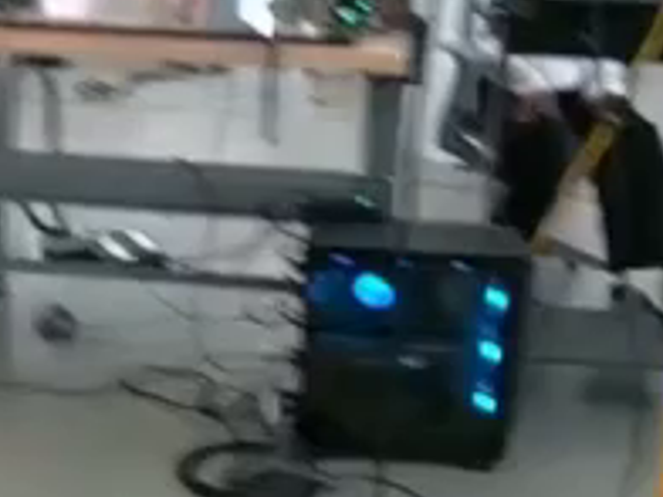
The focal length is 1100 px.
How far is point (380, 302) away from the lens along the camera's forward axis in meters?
2.281

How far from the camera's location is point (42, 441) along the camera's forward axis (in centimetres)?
230.1

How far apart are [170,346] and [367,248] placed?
2.654ft

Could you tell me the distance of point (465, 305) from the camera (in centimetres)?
226.3

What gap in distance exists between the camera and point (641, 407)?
8.657ft

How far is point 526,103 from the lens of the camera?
258.2cm

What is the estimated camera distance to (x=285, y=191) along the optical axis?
2.442 m

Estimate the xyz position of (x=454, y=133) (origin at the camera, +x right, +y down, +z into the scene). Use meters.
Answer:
(0.310, -0.285, 2.820)

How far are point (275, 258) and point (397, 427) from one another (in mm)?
675

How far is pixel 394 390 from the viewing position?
2.312m

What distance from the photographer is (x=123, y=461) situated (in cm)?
222.1

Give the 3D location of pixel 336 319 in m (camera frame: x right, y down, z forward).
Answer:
(0.009, 0.153, 2.300)

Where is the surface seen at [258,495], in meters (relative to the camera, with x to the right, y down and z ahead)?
(-0.145, 0.489, 2.126)

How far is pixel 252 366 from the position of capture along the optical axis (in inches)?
108.13
